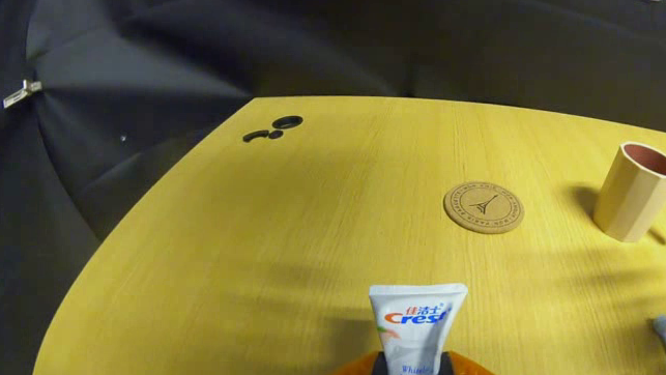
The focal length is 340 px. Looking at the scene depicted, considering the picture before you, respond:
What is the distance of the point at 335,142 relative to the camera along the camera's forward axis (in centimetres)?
48.9

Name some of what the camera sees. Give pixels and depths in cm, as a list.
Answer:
- white toothpaste tube (416, 319): 12.6 cm
- cup (636, 192): 22.8 cm
- coaster (484, 206): 33.7 cm
- wooden desktop (253, 266): 29.9 cm

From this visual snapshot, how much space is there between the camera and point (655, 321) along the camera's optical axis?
0.167 meters

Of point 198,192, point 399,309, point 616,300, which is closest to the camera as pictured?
point 399,309

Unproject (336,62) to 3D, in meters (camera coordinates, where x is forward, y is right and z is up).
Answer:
(0.582, -0.006, 0.263)

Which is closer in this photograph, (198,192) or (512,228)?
(512,228)

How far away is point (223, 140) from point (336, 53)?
0.262 m

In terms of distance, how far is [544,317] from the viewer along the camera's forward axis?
0.689ft

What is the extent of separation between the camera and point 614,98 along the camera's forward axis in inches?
17.64

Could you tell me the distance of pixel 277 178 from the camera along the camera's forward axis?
42.1 centimetres

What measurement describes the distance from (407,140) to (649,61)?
0.508m

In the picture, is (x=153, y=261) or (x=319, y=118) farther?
(x=319, y=118)

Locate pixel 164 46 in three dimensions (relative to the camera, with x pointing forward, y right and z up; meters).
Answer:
(0.536, -0.351, 0.311)

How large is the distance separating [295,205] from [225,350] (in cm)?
19.3

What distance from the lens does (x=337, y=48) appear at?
55.5 centimetres

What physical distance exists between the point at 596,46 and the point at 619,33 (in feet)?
0.193

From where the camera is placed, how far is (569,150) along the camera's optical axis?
427 millimetres

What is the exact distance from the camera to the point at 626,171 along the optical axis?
0.236 metres
